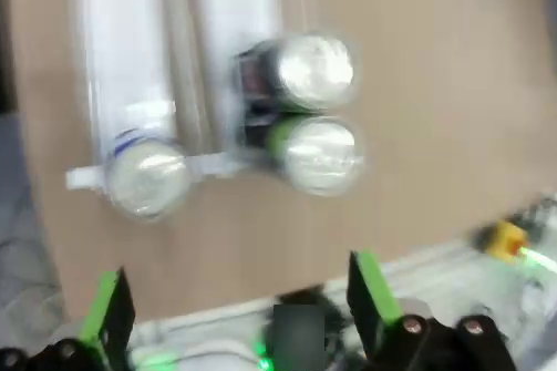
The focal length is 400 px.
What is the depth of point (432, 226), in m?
0.483
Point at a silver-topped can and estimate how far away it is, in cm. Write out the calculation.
Position in the image: (296, 72)
Edges: (297, 35), (297, 110)
Size in the image = 110 - 35 = 75 px
True size: about 4.9 cm
Depth = focal length * true size / size in the image = 400 * 4.9 / 75 = 26.1 cm
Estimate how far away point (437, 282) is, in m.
0.681
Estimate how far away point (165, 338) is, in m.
0.549
